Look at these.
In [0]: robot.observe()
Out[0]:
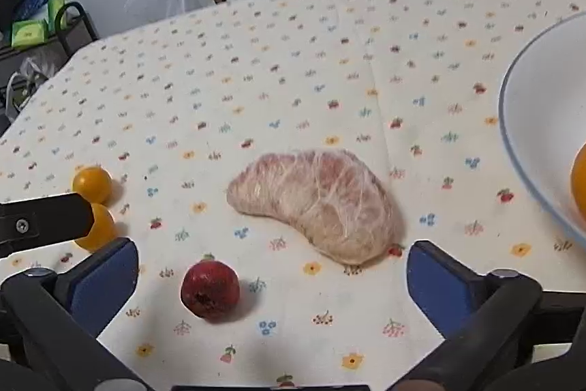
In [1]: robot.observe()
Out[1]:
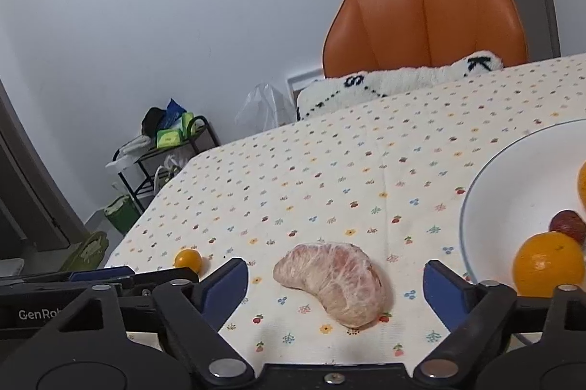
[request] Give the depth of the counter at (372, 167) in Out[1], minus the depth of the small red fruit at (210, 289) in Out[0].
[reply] 15.1 centimetres
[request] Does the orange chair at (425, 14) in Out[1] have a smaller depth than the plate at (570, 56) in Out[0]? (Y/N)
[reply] N
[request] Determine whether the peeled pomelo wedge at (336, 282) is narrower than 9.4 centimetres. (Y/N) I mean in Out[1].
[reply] Y
